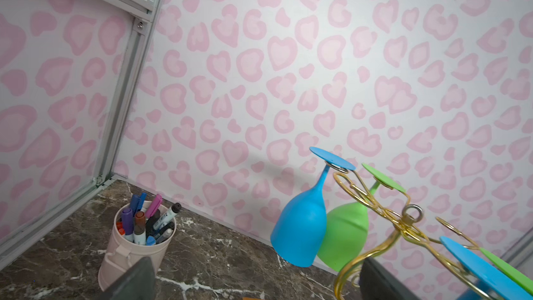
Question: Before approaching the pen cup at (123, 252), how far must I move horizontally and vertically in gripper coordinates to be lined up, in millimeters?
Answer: left: 189 millimeters / down: 177 millimeters

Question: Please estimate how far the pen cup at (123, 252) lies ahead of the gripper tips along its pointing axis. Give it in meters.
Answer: 0.147 meters

